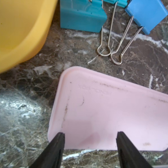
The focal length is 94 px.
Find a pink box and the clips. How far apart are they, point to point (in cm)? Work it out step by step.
Pink box: at (115, 113), depth ≈ 11.9 cm
Clips: at (82, 20), depth ≈ 10.5 cm
Offset across the image ≈ 10.9 cm
Depth offset = 11.9 − 10.5 = 1.4 cm
Total distance = √(offset across the image² + depth offset²) = √(10.9² + 1.4²) = 11.0 cm
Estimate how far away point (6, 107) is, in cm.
10.9
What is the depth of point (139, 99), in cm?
12.8
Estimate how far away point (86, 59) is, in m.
0.129
